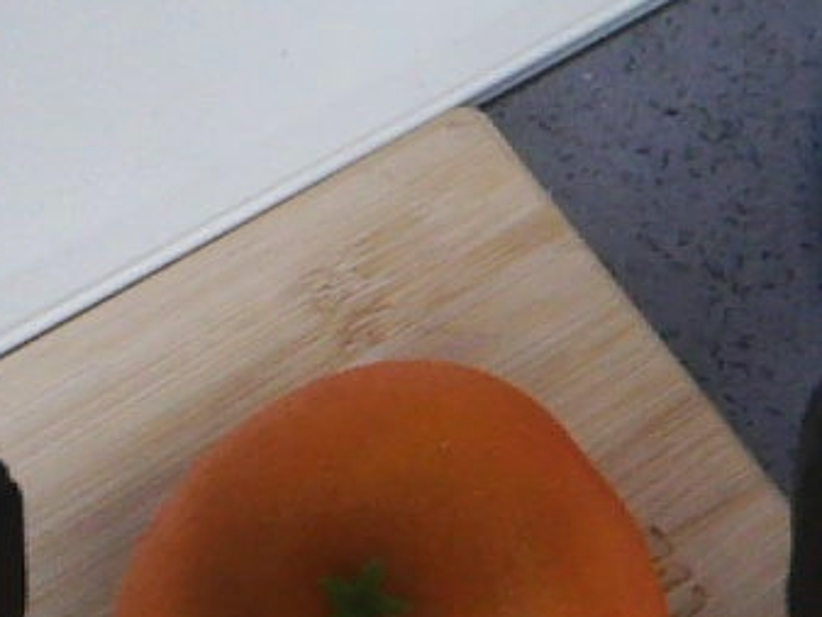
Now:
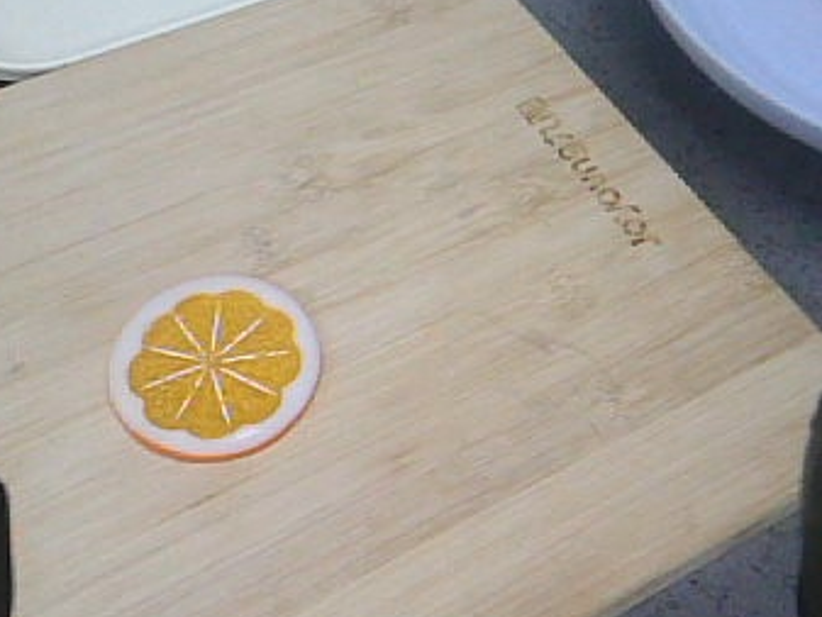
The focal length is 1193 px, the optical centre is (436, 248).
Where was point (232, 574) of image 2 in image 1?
out of view
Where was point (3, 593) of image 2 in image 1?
on the gripper
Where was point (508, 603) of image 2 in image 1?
out of view
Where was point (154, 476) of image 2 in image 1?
out of view
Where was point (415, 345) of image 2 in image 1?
out of view
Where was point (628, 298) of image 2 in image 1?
out of view
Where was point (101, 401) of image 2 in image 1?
out of view
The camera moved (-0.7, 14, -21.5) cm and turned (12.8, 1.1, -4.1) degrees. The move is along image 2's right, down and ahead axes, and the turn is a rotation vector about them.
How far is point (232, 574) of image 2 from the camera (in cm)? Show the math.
In image 1: out of view, so can't triangulate
Estimated depth ≈ 29.3 cm
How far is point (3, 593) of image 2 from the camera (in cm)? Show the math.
In image 1: it moves with the camera, so can't triangulate
Estimated depth ≈ 10.1 cm
